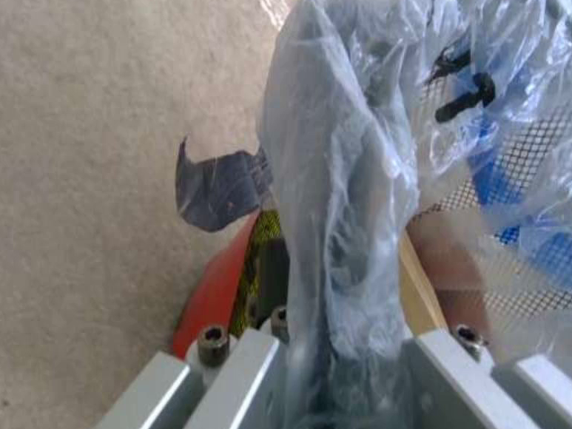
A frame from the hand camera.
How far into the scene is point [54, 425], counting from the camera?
24.6 cm
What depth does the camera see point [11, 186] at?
24.7 cm
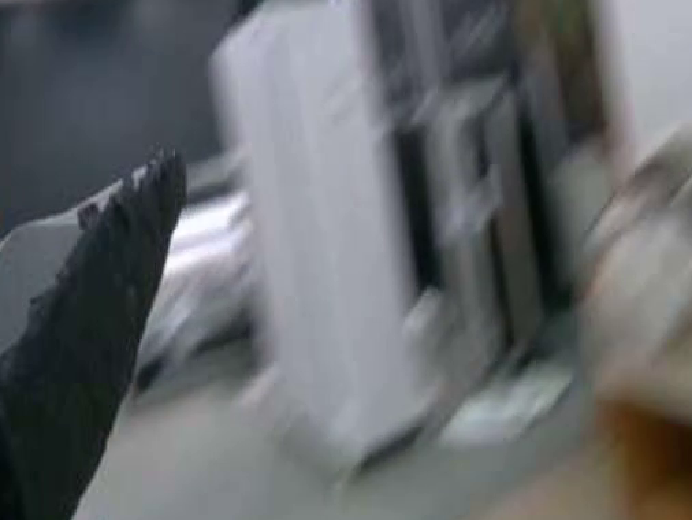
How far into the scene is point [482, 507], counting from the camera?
176.6 cm
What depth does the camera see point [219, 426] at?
306.5 cm
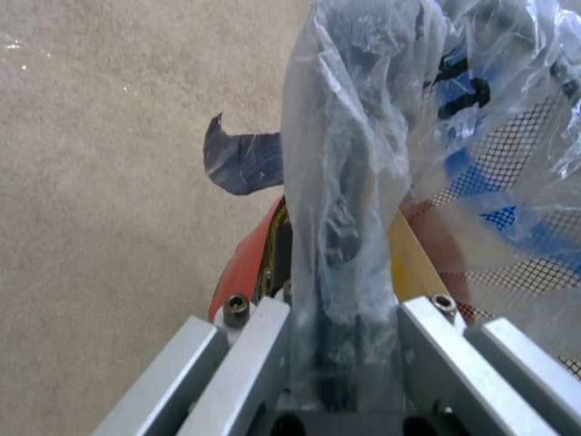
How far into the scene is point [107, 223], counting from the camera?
42.5 cm
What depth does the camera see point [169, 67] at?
57.6 cm
